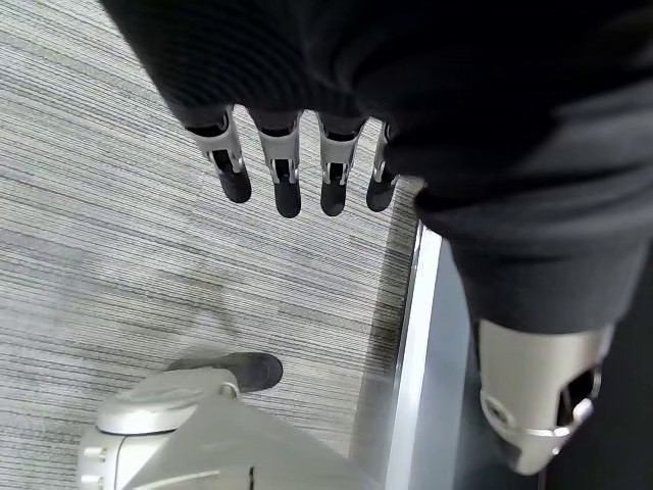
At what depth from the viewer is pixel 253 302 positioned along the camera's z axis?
1.786 ft

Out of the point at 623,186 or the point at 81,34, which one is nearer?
the point at 623,186

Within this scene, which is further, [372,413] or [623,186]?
[372,413]

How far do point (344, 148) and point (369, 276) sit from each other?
1.587 ft

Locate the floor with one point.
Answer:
(122, 234)

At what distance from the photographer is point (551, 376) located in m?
0.065

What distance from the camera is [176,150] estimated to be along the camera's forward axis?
1.707 ft

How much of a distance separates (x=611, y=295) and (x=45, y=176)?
629mm

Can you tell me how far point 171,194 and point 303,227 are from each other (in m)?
0.220

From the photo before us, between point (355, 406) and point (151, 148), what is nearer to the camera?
point (151, 148)

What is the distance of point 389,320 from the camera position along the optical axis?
62.8 cm

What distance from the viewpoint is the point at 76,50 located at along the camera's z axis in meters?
0.484

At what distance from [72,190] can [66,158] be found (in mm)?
48

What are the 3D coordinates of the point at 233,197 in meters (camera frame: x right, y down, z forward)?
(-0.055, -0.036, 0.175)

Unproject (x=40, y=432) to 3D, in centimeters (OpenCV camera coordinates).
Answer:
(-40.6, 23.4, 43.8)

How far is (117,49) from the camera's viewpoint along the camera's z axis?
1.651 ft

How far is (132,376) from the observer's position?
47.9 centimetres

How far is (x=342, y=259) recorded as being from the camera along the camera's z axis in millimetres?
604
